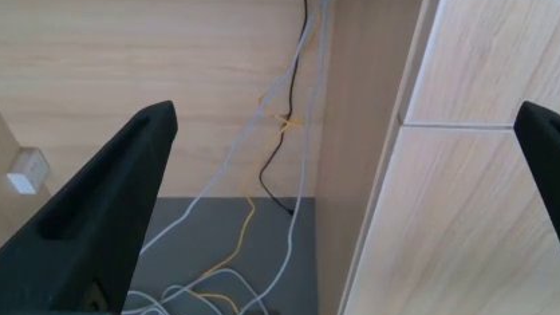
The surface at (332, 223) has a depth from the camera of 0.841 meters.
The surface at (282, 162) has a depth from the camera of 1.250 meters.
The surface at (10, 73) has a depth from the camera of 1.059 meters.
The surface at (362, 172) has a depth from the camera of 0.521 meters.
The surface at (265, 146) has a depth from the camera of 1.206 meters.
